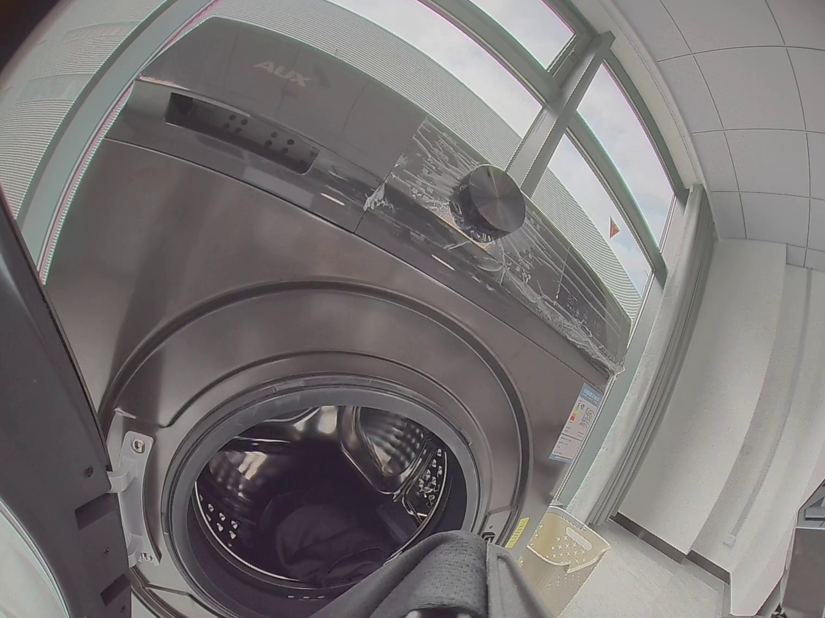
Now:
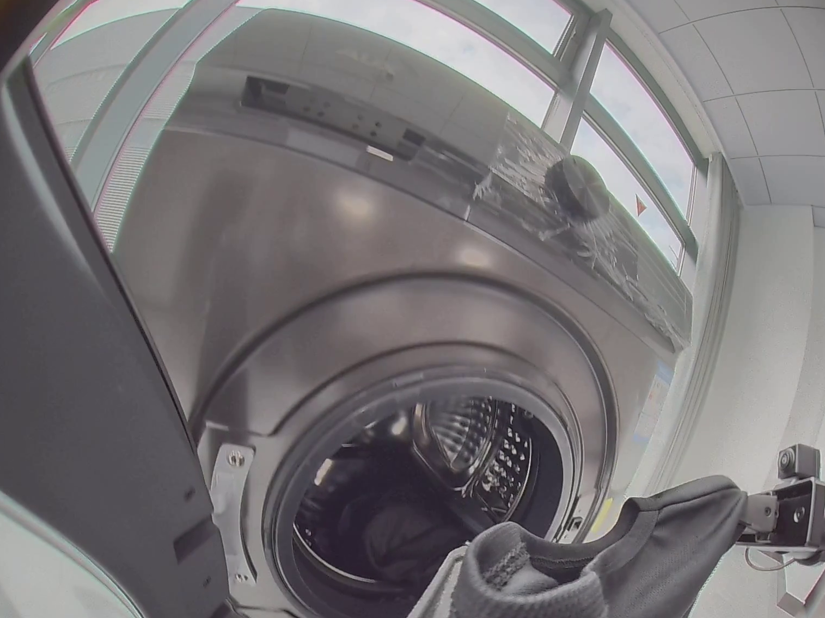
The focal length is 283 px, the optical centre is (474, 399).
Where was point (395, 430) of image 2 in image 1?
[323, 429]
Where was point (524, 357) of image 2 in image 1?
[422, 370]
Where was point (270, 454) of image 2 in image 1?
[167, 444]
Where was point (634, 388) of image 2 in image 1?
[551, 409]
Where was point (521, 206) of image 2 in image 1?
[418, 218]
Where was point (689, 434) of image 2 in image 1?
[642, 454]
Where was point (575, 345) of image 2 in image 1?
[479, 361]
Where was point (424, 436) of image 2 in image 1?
[352, 438]
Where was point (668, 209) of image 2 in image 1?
[641, 234]
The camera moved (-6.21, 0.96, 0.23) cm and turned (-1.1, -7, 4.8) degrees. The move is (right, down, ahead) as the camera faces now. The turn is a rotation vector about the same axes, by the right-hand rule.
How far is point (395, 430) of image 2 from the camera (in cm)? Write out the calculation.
Match in image 1: (323, 429)
Lens distortion: too large to triangulate
Estimated depth ≈ 50.1 cm
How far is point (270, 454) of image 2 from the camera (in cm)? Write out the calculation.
Match in image 1: (167, 444)
Lens distortion: too large to triangulate
Estimated depth ≈ 16.2 cm
